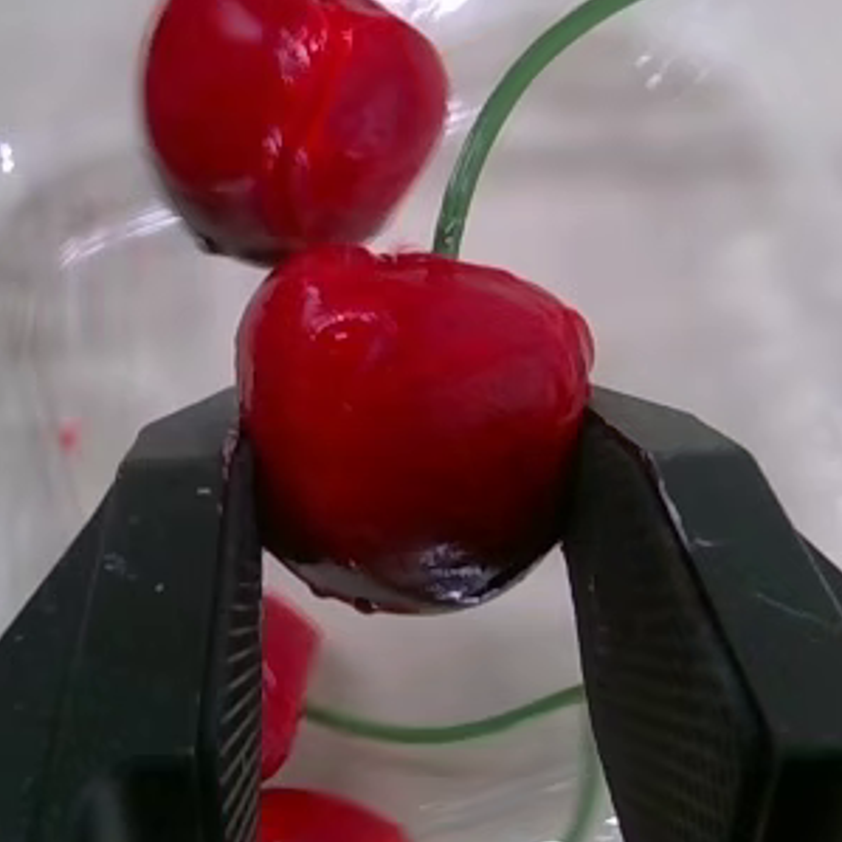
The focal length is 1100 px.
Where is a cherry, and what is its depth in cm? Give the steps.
Position in the image: (291, 94)
Edges: (159, 13), (392, 204)
Apparent span = sqrt((392 - 159)**2 + (204 - 13)**2) = 301 px
True span ~ 2.8 cm
Depth = focal length * true span / apparent span = 1100 * 2.8 / 301 = 10.2 cm
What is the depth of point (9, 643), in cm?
6.6
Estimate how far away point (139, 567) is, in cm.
6.9
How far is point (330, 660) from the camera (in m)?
0.164
